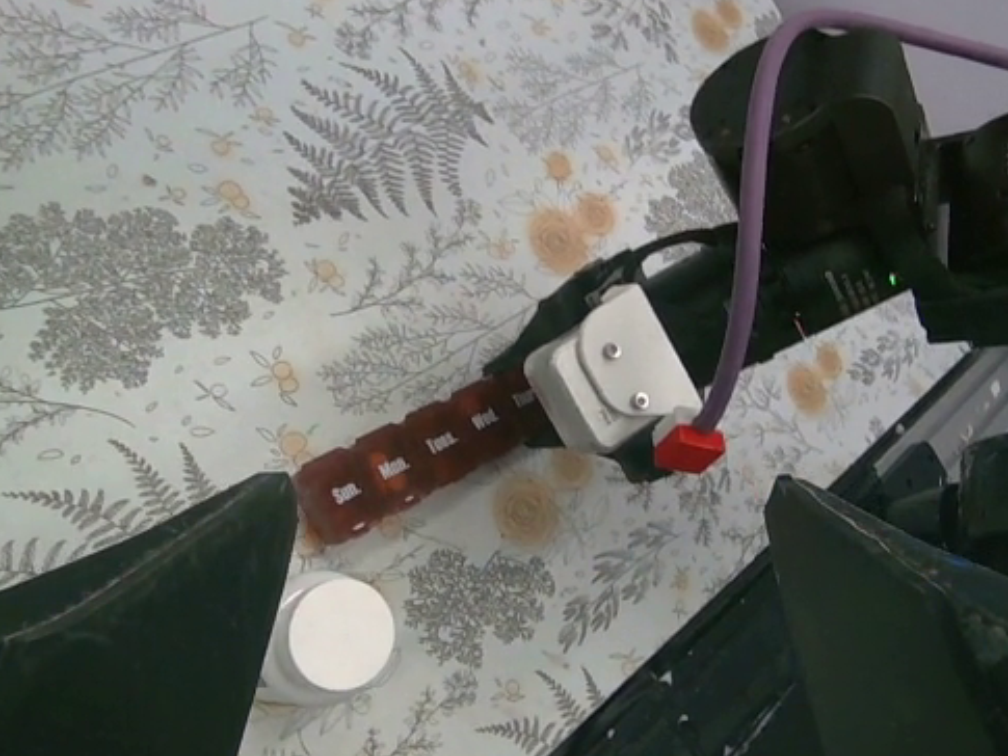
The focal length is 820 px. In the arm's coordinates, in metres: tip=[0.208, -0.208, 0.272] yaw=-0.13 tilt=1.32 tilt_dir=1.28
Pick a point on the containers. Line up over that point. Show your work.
Containers: pixel (410, 468)
Where the gripper would land: (220, 631)
Error right in the picture ≈ 0.068 m
Error up in the picture ≈ 0.076 m
Picture right, in the arm's axes = (cos(yaw), sin(yaw)) = (cos(-0.13), sin(-0.13)) = (0.992, -0.130)
Picture up, in the arm's axes = (-sin(yaw), cos(yaw)) = (0.130, 0.992)
Move = error right × picture right + error up × picture up = 0.068 × (0.992, -0.130) + 0.076 × (0.130, 0.992) = (0.077, 0.067) m
Goal = tip + move = (0.208, -0.208) + (0.077, 0.067) = (0.285, -0.141) m
Distance to move = √(0.077² + 0.067²) = 0.102 m
Lined up before the move (within 0.02 m)? 0.102 ≥ 0.02, so no
